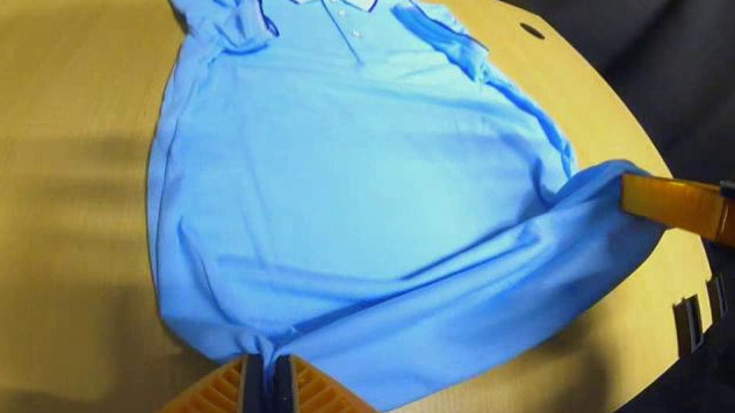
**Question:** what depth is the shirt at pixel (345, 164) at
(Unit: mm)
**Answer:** 241

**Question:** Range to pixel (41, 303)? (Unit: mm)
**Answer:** 127

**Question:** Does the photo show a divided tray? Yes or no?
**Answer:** no

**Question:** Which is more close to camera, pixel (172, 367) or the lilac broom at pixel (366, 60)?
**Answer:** not in this picture

